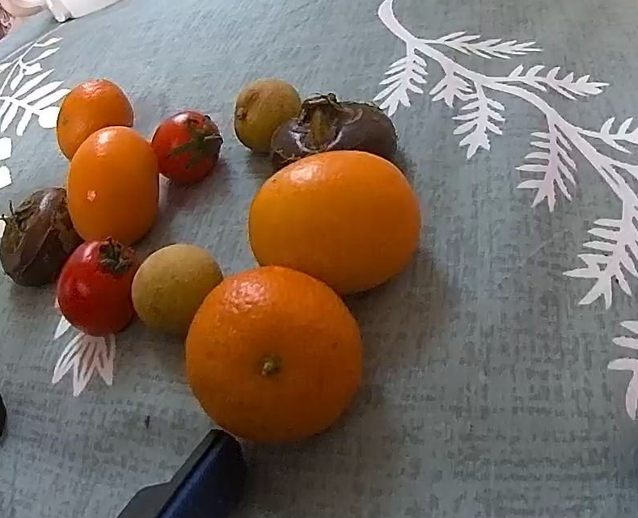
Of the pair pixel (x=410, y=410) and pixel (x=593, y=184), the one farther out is pixel (x=593, y=184).
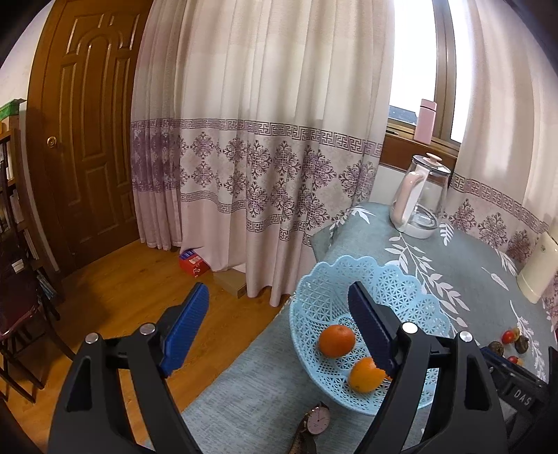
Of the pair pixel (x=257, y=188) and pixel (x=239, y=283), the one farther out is pixel (x=239, y=283).
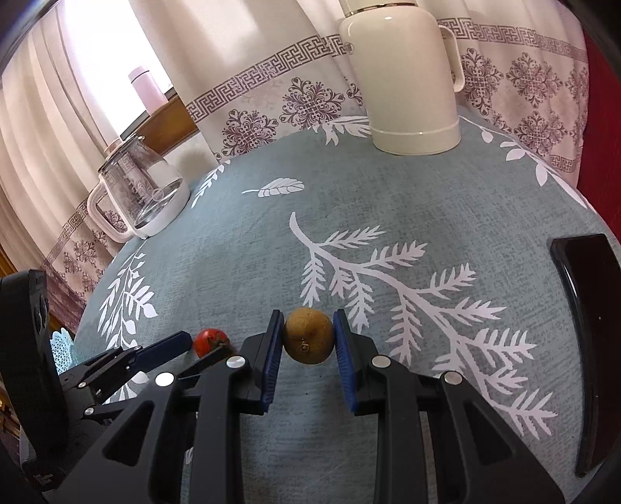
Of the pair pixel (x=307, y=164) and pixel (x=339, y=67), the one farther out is pixel (x=339, y=67).
